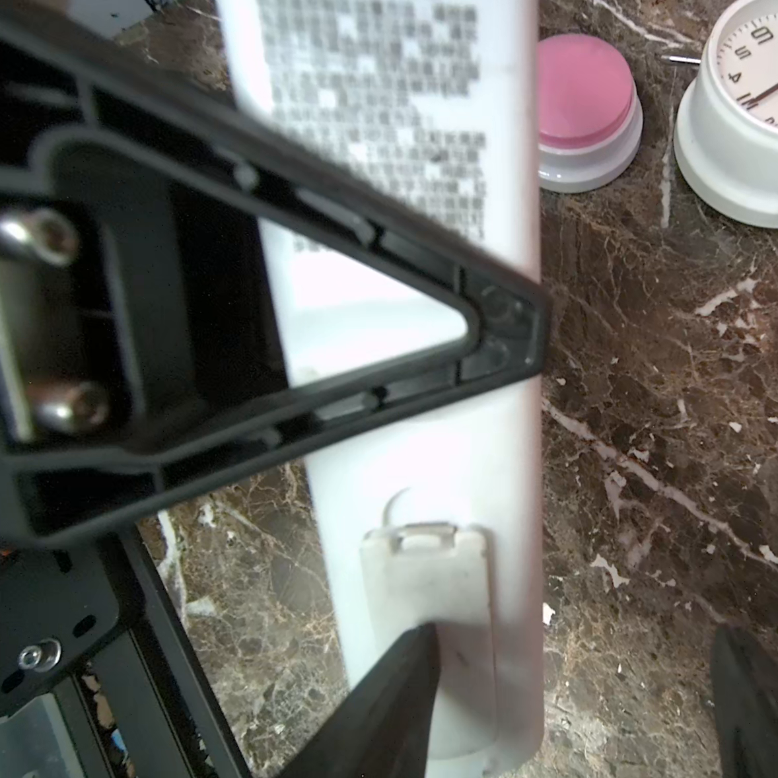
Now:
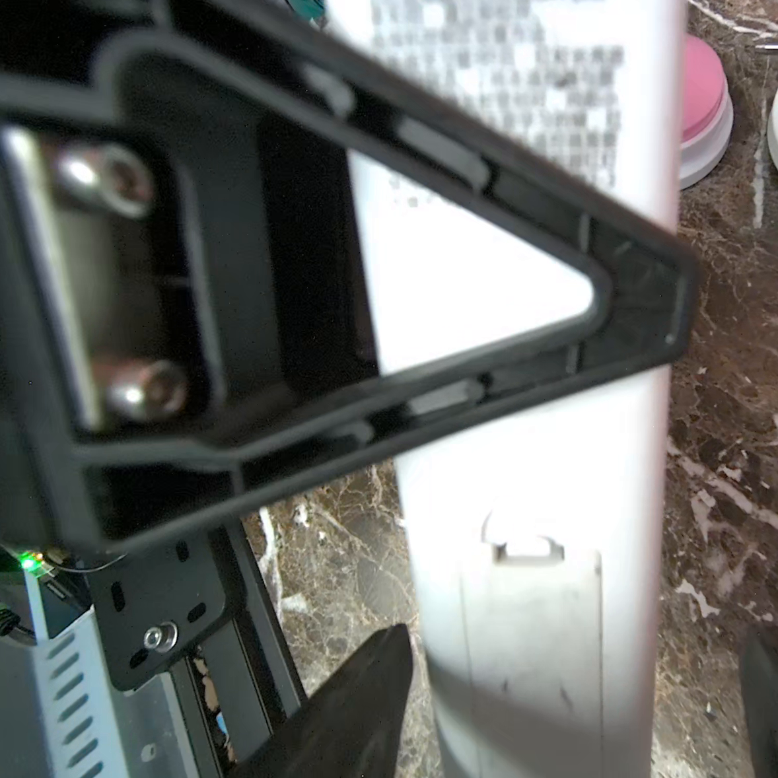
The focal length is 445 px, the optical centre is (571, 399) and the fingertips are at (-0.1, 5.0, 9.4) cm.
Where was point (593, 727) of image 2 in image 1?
[490, 693]
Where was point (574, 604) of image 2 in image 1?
[464, 582]
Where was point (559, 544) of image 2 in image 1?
[451, 531]
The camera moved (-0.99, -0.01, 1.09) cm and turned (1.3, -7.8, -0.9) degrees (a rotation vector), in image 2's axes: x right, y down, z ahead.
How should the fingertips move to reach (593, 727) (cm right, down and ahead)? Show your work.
Match in image 1: (490, 693)
Lens distortion: small
Without the rotation = (490, 693) rotated by (-1.3, 7.8, 0.9) degrees = (546, 702)
Disparity in x = 546 - 593 = -47 px
Pixels from centre = 546 - 571 = -25 px
Depth = (focal length · move right - pixels from centre · move ahead) / disparity = (445 · (-0.99) - (-25) · 1.09) / (-47) = (-440.55 - (-27.25)) / (-47) = -413.3 / (-47) = 8.8 cm
Right of the camera ≈ 0.4 cm
Down from the camera ≈ 6.1 cm
From the fingertips = (right, down, depth) - fingertips = (0.4, 6.1, 8.8) - (-0.1, 5.0, 9.4) = (0.5, 1.1, -0.6) cm
Would closing now pinch that exact spot? yes
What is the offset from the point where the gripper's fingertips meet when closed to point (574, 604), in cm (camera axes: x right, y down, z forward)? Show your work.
Match in image 1: (464, 582)
Lens distortion: small
Without the rotation = (464, 582) rotated by (-1.3, 7.8, 0.9) degrees = (523, 588)
Disparity in x = 523 - 574 = -51 px
Pixels from centre = 523 - 571 = -48 px
Depth = (focal length · move right - pixels from centre · move ahead) / disparity = (445 · (-0.99) - (-48) · 1.09) / (-51) = (-440.55 - (-52.32)) / (-51) = -388.23 / (-51) = 7.6 cm
Right of the camera ≈ 0.0 cm
Down from the camera ≈ 3.3 cm
From the fingertips = (right, down, depth) - fingertips = (0.0, 3.3, 7.6) - (-0.1, 5.0, 9.4) = (0.1, -1.7, -1.8) cm
Would closing now pinch that exact spot? no
